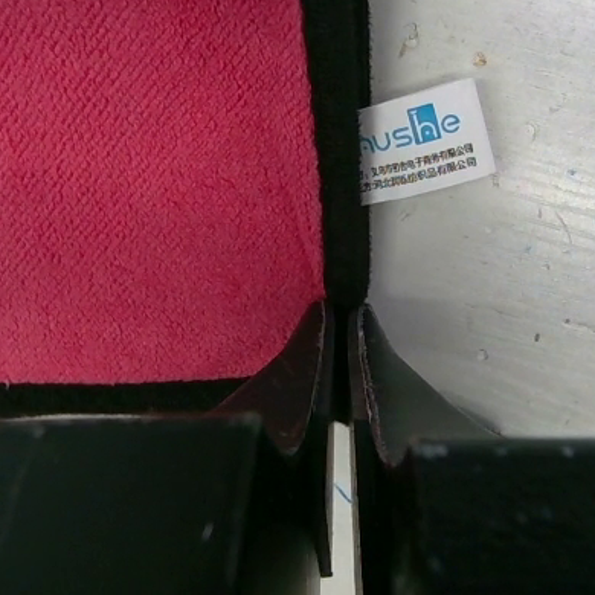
Please report the distance between the lens and the small white care label. -> 13.1 cm.
What's the range from the camera to the towel? -> 12.4 cm.
Can I get the width of the small white care label? -> 2.7 cm.
